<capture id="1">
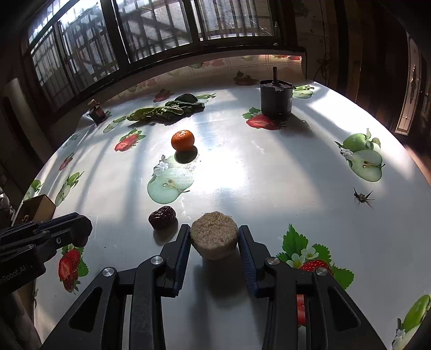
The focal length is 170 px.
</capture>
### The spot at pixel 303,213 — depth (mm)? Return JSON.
{"estimate_mm": 134}

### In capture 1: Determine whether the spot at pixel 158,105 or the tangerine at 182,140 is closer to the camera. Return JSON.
{"estimate": "tangerine at 182,140"}

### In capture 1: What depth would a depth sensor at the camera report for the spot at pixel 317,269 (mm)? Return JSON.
{"estimate_mm": 63}

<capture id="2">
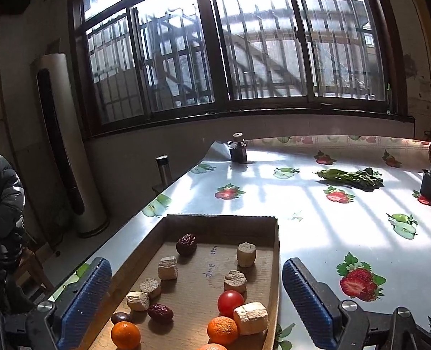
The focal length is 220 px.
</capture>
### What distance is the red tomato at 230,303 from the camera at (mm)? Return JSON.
{"estimate_mm": 204}

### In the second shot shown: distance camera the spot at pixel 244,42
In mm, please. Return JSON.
{"estimate_mm": 1321}

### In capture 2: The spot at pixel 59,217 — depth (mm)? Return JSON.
{"estimate_mm": 1598}

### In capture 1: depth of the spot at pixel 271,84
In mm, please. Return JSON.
{"estimate_mm": 237}

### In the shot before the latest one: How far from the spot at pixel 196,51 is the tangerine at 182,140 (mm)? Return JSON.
{"estimate_mm": 1040}

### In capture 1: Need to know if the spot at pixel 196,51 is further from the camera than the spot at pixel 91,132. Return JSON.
{"estimate": true}

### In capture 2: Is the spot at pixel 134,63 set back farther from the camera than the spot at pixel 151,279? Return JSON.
{"estimate": true}

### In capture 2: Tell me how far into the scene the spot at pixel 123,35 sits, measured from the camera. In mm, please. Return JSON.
{"estimate_mm": 1482}

